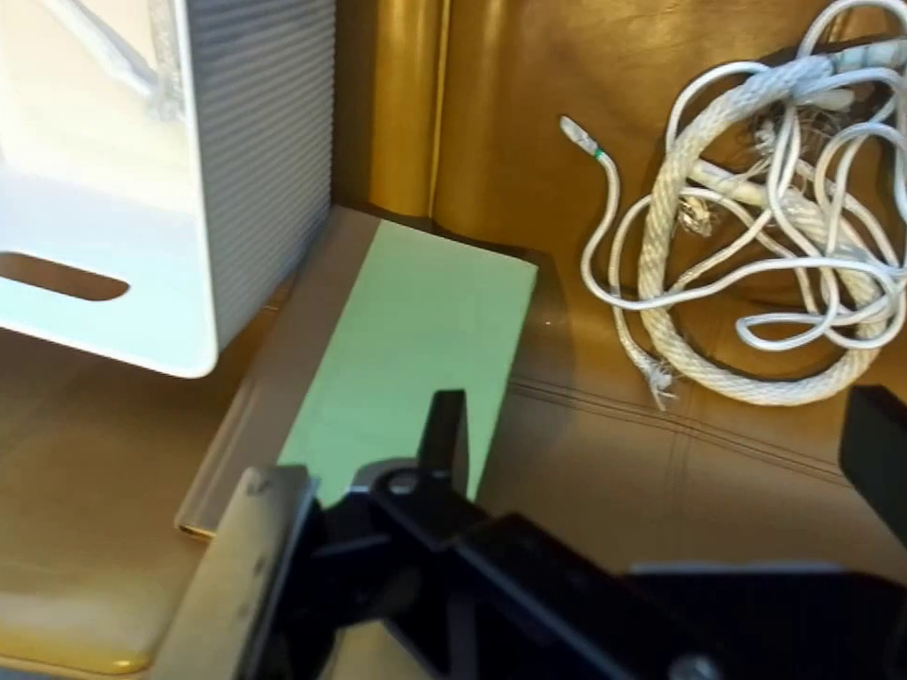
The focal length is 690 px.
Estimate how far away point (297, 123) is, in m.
0.412
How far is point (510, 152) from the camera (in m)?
0.455
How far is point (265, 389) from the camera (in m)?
0.394
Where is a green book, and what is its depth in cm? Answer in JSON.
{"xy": [423, 341], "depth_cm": 42.8}
